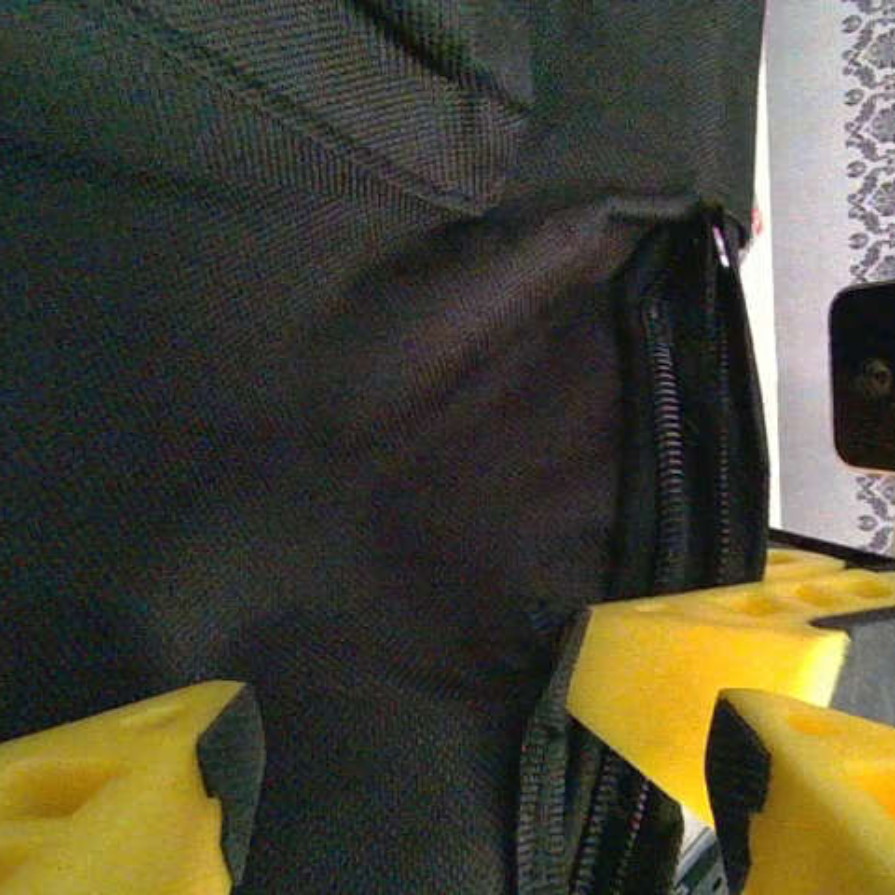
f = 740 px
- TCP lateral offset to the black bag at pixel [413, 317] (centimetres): left by 1.2
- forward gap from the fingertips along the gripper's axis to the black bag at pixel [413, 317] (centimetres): 5.1
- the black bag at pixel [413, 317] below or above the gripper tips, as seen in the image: above
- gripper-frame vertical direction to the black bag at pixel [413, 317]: up
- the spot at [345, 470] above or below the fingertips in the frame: above
